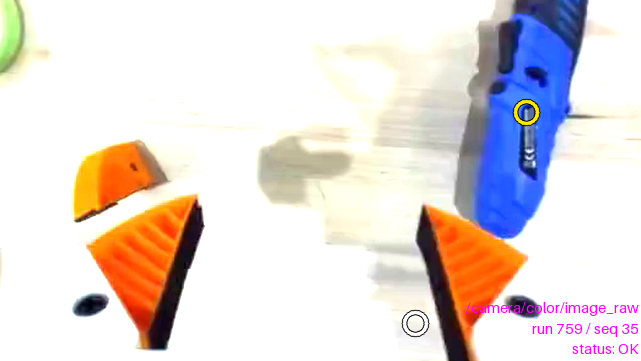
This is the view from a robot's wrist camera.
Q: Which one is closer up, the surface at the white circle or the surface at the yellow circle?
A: the surface at the yellow circle
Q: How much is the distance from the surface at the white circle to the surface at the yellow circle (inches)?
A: 7.7 inches
